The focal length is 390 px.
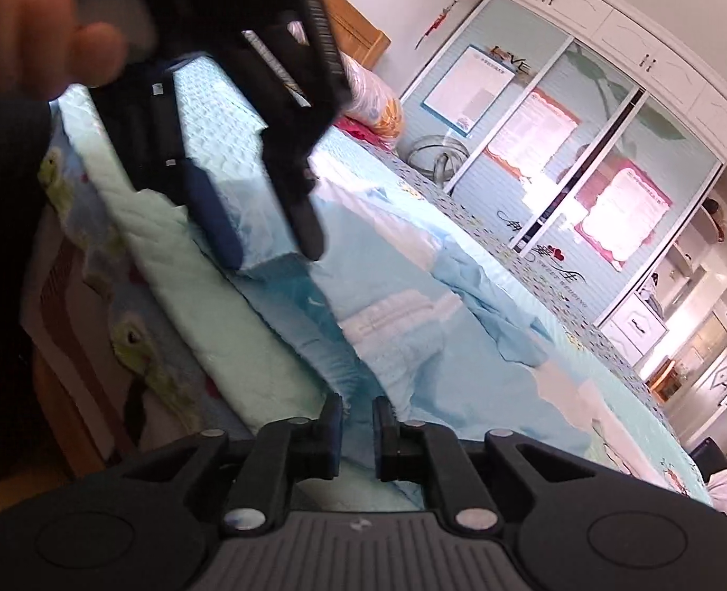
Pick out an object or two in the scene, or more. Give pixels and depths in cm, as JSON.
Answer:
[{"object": "mirrored wardrobe", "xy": [573, 140], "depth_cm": 220.1}, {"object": "jacket", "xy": [457, 357], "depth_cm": 30.2}]

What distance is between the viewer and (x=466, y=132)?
2495mm

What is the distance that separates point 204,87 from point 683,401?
357.0 cm

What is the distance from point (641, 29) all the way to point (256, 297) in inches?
124.31

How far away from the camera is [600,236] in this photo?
7.198ft

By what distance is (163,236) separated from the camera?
0.202 metres

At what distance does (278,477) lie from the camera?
0.068 m

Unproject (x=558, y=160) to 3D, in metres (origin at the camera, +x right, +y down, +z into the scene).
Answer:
(1.280, -0.899, 2.267)

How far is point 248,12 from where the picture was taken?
0.110 meters

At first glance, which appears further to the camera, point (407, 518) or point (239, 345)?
point (239, 345)

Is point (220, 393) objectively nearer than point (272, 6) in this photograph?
No

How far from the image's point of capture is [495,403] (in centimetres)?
28.1

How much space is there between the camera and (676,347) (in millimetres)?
3700

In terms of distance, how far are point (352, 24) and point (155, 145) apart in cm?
186.2

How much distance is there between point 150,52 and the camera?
11.9cm

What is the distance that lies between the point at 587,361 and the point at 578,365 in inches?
6.43

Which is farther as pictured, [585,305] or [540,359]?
[585,305]

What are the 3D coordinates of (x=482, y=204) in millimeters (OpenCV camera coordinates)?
(802, -616, 2539)
